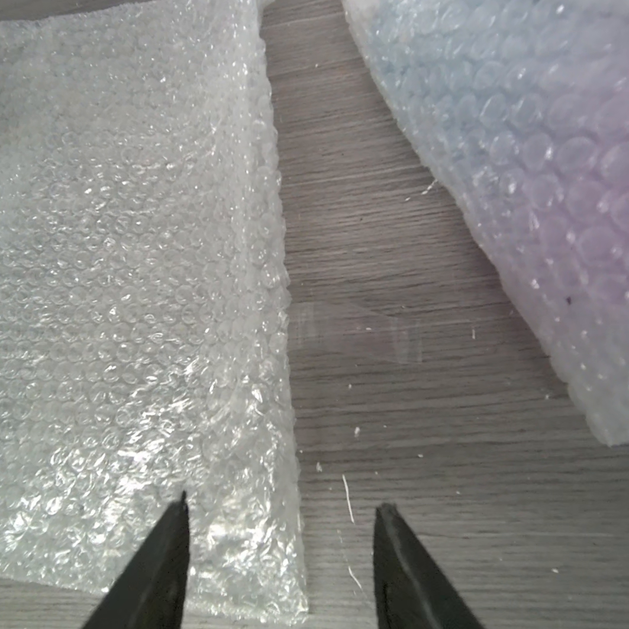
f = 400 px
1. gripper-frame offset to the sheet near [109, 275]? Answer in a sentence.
To touch the sheet near [109, 275], the robot must shift its gripper 95 millimetres left, 4 millimetres up and 126 millimetres forward.
